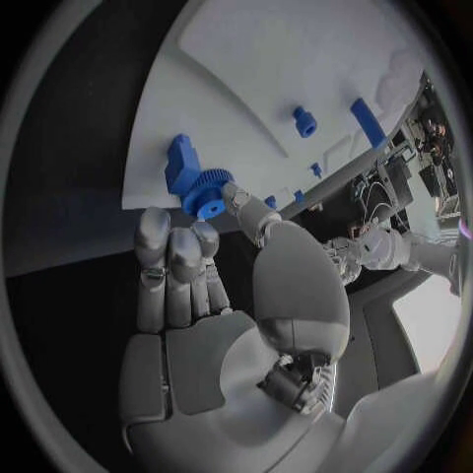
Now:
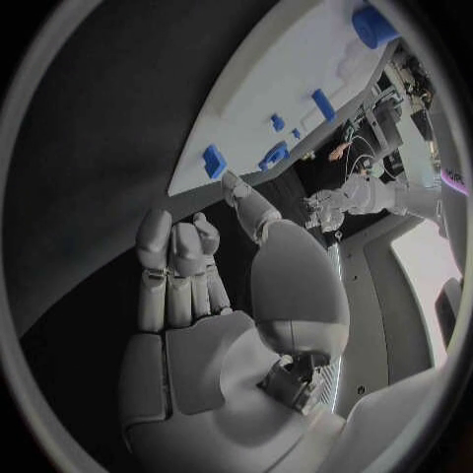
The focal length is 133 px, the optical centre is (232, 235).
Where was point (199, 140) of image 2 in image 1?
[158, 115]
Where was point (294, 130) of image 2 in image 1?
[314, 165]
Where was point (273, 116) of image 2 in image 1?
[296, 109]
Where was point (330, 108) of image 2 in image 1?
[378, 128]
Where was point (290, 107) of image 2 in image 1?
[321, 114]
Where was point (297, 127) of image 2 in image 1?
[318, 162]
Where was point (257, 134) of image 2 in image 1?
[268, 149]
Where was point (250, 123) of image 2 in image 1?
[256, 102]
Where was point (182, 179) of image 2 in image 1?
[142, 187]
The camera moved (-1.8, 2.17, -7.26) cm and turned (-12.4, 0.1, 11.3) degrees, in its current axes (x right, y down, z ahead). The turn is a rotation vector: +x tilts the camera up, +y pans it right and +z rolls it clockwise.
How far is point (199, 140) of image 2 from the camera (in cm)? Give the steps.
In image 1: (158, 115)
Lens distortion: too large to triangulate
Depth ≈ 11.5 cm
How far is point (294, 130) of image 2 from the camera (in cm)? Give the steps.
In image 1: (314, 165)
Lens distortion: too large to triangulate
Depth ≈ 23.1 cm
